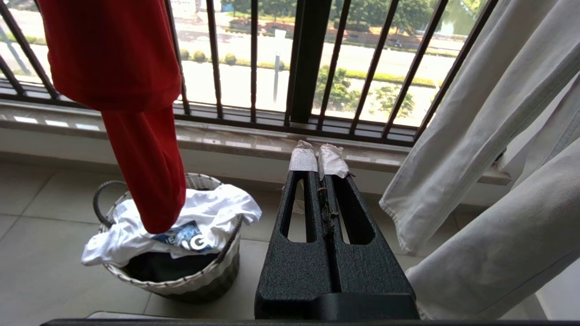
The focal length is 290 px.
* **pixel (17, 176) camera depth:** 50 in
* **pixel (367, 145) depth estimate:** 44 in
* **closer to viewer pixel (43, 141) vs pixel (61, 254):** Pixel (61, 254)
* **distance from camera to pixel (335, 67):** 38 in
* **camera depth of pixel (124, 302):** 38 in
